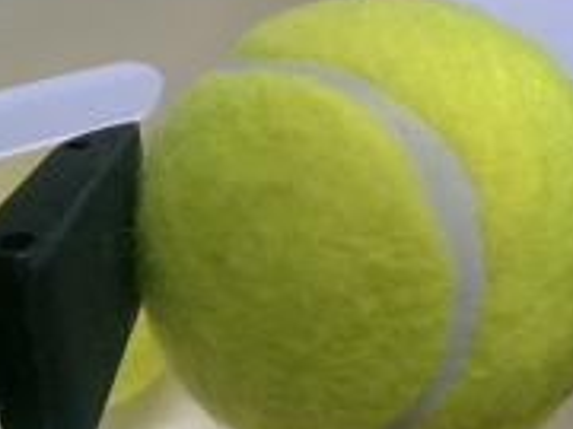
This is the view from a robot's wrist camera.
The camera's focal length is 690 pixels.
1. Need depth of the slot handle at column 20, row 112 from the camera.
Roughly 33.4 centimetres.
2. Need depth of the spot at column 555, row 52 from the camera.
Roughly 39.8 centimetres.
3. Need depth of the spot at column 42, row 278 from the camera.
Roughly 7.7 centimetres.
4. Need depth of the spot at column 14, row 367 from the camera.
Roughly 8.0 centimetres.
